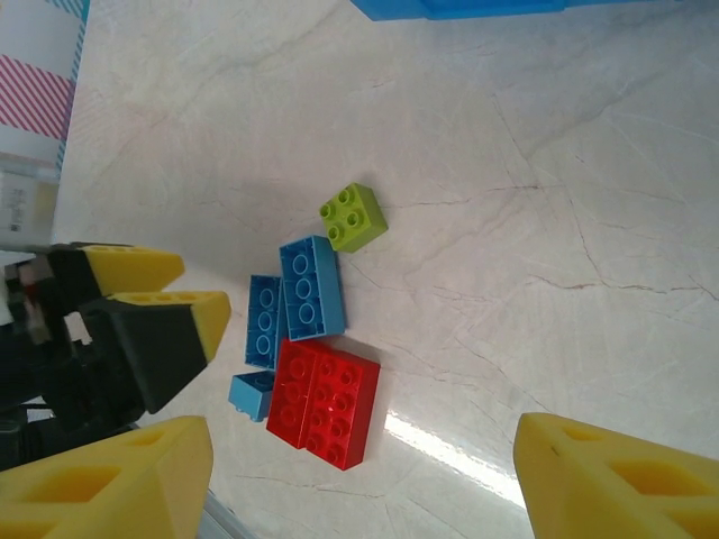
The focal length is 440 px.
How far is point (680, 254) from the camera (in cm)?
18.4
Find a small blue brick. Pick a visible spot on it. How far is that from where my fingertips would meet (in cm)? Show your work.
Where the fingertips would meet: at (361, 437), depth ≈ 9.3 cm
Small blue brick: at (253, 393), depth ≈ 29.0 cm
Ahead = object depth - fingertip depth = 29.0 - 9.3 = 19.7 cm
Right of the fingertips ≈ -6.8 cm
Down from the fingertips ≈ 4.6 cm
Distance = √(ahead² + right² + down²) = √(19.7² + (-6.8)² + 4.6²) = 21.3 cm
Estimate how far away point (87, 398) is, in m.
0.21
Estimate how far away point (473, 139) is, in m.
0.24
